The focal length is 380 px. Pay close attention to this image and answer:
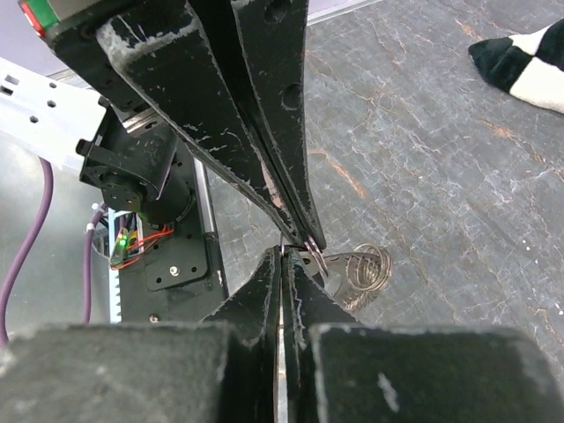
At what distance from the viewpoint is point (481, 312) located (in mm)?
336

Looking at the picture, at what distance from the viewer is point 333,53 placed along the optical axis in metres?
0.511

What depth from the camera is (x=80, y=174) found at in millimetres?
322

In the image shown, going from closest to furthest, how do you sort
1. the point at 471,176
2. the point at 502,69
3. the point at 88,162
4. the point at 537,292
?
the point at 88,162
the point at 537,292
the point at 471,176
the point at 502,69

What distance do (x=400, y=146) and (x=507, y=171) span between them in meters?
0.111

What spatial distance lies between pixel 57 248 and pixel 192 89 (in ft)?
1.457

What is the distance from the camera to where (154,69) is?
0.086 metres

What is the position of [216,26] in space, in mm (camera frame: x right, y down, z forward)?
(-17, -47, 97)

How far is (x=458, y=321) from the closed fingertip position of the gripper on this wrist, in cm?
25.9

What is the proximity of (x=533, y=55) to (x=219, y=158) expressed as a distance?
426mm

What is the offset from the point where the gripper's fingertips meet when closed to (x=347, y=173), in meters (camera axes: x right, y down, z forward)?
(0.073, -0.060, 0.277)

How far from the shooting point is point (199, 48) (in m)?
0.088

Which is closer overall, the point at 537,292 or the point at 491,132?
the point at 537,292

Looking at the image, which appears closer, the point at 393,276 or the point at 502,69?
the point at 393,276

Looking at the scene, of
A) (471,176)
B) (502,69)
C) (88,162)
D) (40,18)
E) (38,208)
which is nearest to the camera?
(40,18)

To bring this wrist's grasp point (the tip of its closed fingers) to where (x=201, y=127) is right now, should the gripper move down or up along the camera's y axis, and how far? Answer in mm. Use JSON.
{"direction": "up", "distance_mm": 42}

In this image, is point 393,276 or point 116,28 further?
point 393,276

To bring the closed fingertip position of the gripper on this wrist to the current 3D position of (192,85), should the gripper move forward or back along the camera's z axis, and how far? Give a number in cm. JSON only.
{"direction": "back", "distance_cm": 5.3}

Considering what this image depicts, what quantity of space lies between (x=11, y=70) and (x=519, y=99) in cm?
49.3

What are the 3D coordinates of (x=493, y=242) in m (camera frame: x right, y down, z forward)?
(0.202, 0.030, 0.361)

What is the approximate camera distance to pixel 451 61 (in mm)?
466

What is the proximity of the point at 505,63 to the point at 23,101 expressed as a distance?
47.2cm

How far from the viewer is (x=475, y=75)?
1.474 feet

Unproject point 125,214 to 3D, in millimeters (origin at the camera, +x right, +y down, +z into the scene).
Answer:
(-188, 4, 460)

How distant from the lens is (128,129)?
0.535 feet

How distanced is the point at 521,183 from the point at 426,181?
3.61 inches

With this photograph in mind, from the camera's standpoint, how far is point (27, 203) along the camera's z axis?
500 mm
